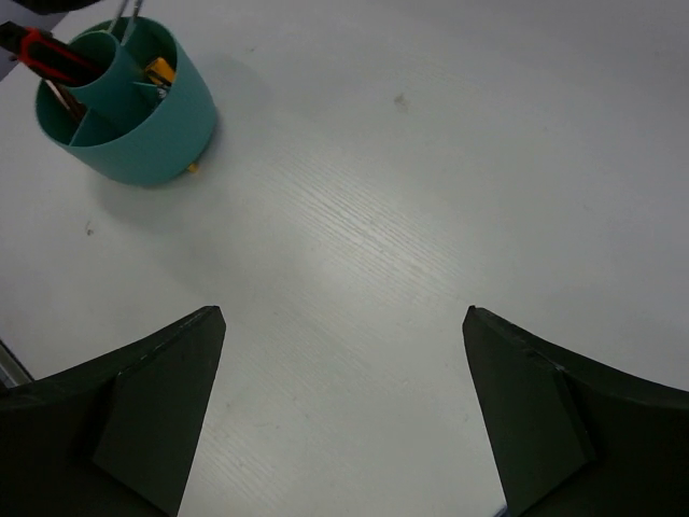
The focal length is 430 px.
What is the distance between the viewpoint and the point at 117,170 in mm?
400

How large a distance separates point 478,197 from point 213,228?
0.839ft

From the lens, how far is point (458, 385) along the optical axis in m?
0.34

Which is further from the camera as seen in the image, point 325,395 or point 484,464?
point 325,395

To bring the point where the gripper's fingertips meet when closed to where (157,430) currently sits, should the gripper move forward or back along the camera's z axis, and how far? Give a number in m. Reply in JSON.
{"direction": "back", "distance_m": 0.050}

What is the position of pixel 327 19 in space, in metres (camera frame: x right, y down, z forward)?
(-0.015, -0.272, 0.484)

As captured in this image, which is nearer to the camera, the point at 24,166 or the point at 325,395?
the point at 325,395

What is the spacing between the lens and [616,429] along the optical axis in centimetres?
6.4

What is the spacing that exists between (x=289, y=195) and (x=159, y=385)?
0.33 m

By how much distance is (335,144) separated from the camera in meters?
0.43

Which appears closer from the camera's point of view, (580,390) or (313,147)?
(580,390)

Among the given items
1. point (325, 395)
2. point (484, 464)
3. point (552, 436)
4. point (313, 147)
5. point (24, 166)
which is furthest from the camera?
point (24, 166)

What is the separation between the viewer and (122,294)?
417 millimetres

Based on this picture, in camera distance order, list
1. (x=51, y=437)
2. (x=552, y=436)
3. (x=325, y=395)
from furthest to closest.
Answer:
1. (x=325, y=395)
2. (x=552, y=436)
3. (x=51, y=437)

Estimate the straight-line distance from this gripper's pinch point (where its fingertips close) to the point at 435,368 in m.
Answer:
0.22

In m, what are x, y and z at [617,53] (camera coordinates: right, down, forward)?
(0.267, -0.196, 0.405)

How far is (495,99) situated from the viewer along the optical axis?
412mm

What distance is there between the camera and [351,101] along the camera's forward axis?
442mm

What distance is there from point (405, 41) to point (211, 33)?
9.31 inches

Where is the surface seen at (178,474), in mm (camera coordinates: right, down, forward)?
(-43, 57, 111)

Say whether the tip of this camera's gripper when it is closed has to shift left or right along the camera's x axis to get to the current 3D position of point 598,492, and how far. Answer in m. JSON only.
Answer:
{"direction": "right", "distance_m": 0.043}

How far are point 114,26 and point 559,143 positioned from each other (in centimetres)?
43.8

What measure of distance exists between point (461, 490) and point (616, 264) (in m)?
0.22

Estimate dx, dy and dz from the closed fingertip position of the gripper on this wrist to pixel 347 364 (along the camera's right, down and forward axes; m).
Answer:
(0.005, 0.070, 0.208)

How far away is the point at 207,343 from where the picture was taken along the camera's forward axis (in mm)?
133

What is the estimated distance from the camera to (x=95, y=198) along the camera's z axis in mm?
462

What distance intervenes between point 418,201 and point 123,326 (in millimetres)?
305
